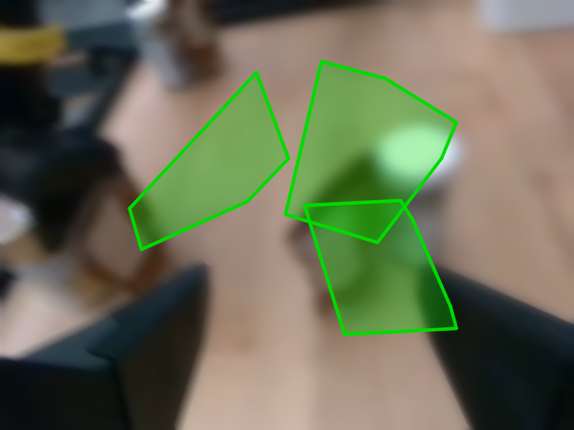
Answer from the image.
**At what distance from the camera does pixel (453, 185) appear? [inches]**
About 13.7 in

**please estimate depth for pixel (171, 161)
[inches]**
About 17.4 in

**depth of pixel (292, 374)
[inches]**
About 10.7 in

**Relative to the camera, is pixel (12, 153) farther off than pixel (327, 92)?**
No

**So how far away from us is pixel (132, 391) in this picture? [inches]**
About 2.4 in

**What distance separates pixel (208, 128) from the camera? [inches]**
About 18.4 in

